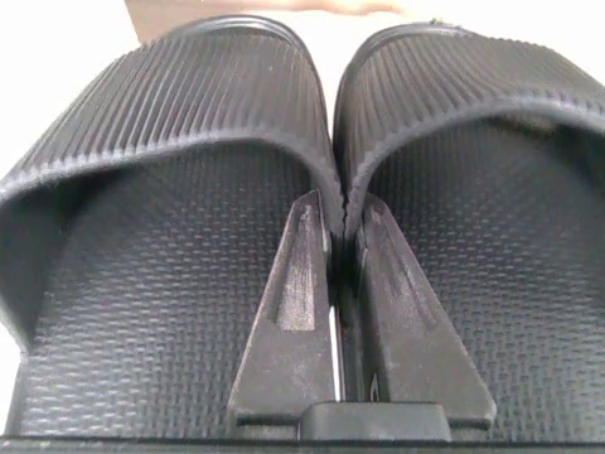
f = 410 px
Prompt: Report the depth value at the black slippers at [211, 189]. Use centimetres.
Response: Approximately 17.2 centimetres.

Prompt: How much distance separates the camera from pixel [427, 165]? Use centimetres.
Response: Approximately 16.6 centimetres.

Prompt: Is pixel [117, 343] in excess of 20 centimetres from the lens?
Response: Nope.

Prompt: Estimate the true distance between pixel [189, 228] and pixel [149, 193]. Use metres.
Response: Approximately 0.024 metres.

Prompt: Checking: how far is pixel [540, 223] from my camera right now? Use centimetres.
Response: Approximately 16.1 centimetres.

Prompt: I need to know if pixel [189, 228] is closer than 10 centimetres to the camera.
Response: Nope.

